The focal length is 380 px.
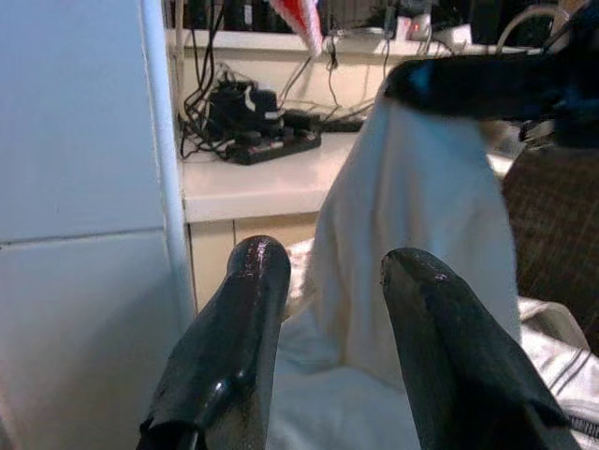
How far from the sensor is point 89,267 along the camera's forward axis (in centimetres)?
25.8

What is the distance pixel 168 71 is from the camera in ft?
0.727

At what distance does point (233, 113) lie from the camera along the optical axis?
0.839 m

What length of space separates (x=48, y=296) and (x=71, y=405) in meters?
0.106

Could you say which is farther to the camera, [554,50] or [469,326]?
[554,50]

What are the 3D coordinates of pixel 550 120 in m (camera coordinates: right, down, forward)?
(0.101, -0.044, 0.153)

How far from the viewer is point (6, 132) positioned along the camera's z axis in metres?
0.207

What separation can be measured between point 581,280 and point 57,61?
1.909 feet

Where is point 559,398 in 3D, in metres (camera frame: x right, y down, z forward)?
(0.201, 0.133, 0.296)

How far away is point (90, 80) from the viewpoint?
20.9 centimetres

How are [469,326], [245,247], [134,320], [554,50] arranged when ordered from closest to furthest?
1. [469,326]
2. [245,247]
3. [554,50]
4. [134,320]

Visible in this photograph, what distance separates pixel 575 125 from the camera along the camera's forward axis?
0.148m

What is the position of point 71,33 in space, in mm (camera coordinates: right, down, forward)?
(-122, -103, 197)

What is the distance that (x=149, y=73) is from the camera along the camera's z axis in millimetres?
217

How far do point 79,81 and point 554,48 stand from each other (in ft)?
0.764

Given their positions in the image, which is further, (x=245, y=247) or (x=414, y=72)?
(x=414, y=72)

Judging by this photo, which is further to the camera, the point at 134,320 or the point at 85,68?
the point at 134,320

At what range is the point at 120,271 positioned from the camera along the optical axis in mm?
267

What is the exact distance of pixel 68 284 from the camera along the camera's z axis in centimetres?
25.8

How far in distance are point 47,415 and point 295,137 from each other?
2.201 feet

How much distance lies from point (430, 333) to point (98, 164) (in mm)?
226

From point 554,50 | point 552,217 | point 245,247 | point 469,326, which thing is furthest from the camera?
point 552,217

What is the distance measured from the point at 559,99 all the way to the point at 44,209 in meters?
0.277
